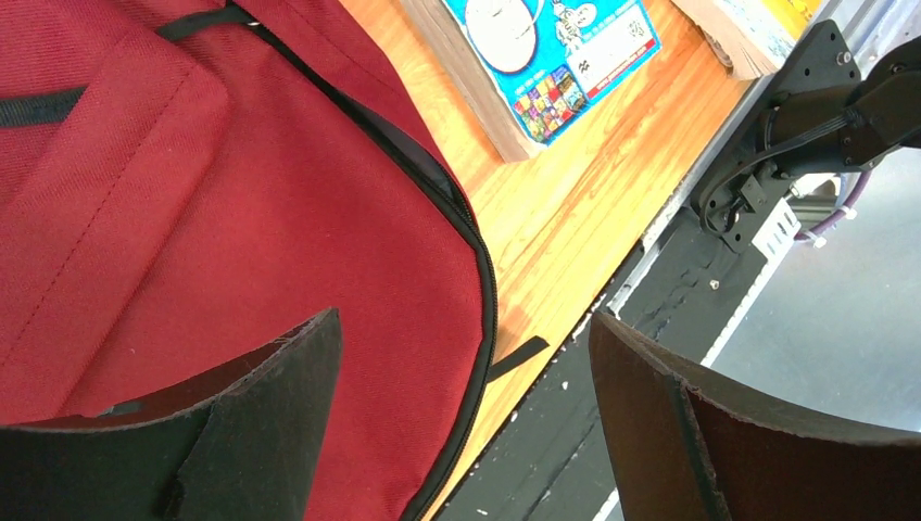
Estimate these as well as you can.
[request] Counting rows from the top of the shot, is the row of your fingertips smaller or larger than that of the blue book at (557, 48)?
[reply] The row number is larger for the fingertips.
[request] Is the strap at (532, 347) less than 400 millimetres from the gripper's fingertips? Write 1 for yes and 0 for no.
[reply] 1
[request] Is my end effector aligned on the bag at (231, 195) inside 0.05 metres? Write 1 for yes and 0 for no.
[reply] 0
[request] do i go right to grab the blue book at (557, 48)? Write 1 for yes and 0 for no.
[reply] 1
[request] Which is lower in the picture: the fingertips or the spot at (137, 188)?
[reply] The fingertips are lower in the picture.
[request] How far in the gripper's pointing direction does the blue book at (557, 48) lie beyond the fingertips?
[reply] Close to 188 millimetres.
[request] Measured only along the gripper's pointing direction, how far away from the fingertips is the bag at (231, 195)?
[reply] 88 millimetres from the fingertips.
